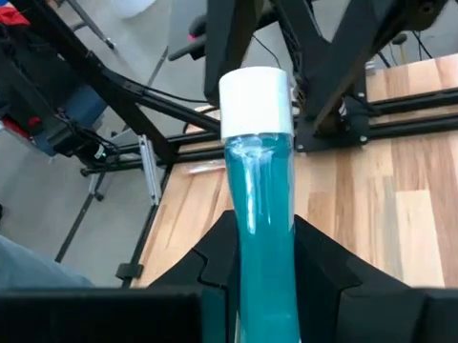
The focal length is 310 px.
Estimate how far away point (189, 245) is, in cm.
56.4
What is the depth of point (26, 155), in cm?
293.7
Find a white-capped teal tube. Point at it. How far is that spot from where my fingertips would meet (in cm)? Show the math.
Where the fingertips would meet: at (262, 224), depth ≈ 10.9 cm
White-capped teal tube: at (255, 89), depth ≈ 8.4 cm
Ahead = object depth − fingertip depth = 8.4 − 10.9 = -2.5 cm
Right of the fingertips ≈ -0.4 cm
Down from the fingertips ≈ -4.1 cm
Distance = √(ahead² + right² + down²) = √((-2.5)² + (-0.4)² + (-4.1)²) = 4.8 cm
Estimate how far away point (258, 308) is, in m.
0.076
